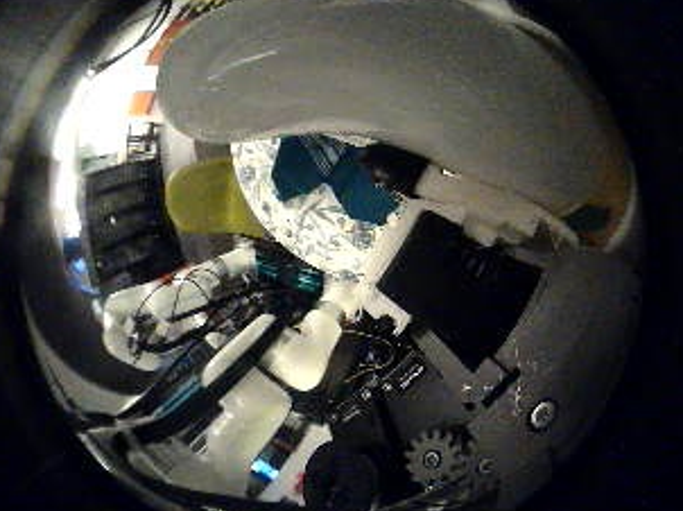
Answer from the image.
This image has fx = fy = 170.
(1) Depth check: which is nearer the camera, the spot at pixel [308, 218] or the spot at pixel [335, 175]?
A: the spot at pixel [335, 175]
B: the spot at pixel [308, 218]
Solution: A
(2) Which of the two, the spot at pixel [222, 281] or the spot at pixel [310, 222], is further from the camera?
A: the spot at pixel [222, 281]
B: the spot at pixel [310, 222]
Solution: A
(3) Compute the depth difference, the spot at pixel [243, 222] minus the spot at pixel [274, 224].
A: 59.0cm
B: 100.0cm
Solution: A
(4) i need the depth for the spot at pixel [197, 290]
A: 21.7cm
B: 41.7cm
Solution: B
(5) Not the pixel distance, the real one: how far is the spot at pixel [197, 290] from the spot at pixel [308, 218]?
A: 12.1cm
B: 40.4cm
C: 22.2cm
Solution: B
